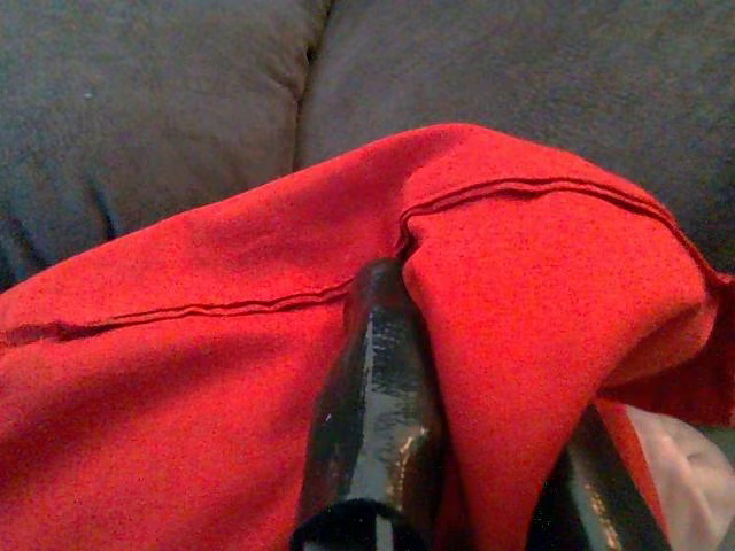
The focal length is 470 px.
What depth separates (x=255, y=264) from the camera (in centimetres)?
11.3

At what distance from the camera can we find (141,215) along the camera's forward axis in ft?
0.58

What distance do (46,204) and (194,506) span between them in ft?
0.44

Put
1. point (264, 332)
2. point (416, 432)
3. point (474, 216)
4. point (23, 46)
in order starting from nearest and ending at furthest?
point (416, 432) → point (474, 216) → point (264, 332) → point (23, 46)

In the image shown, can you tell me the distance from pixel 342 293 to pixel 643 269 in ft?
0.21

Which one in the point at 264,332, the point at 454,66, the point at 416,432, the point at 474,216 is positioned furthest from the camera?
the point at 454,66

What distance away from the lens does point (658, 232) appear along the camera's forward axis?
68 mm

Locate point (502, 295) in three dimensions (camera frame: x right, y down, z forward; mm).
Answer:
(18, 4, 62)

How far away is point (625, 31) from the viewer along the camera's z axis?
215mm

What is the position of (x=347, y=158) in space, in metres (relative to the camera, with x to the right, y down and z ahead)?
(-0.005, -0.027, 0.113)

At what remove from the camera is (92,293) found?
0.360 feet

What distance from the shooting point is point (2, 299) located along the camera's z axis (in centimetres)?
11.9

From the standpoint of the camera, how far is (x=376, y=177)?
4.38 inches

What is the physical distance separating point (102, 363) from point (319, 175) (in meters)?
0.06

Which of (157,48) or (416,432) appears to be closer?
(416,432)

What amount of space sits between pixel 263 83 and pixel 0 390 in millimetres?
205

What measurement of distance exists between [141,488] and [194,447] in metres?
0.01

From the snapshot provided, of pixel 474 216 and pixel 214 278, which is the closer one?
pixel 474 216

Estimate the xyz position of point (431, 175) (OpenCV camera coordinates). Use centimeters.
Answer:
(1.3, -1.9, 9.5)

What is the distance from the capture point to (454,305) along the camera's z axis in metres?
0.06

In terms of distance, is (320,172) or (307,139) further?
(307,139)

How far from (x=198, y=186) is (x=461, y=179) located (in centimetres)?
14.1

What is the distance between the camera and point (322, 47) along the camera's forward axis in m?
0.34
